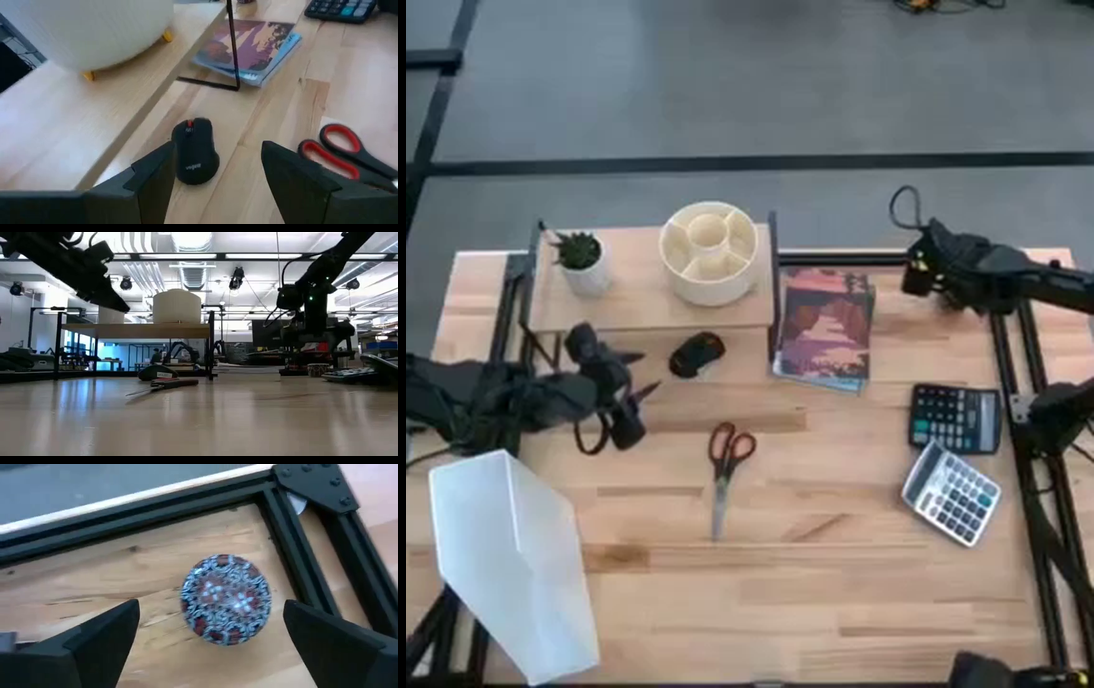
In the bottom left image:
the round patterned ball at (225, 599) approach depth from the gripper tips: 0.025 m
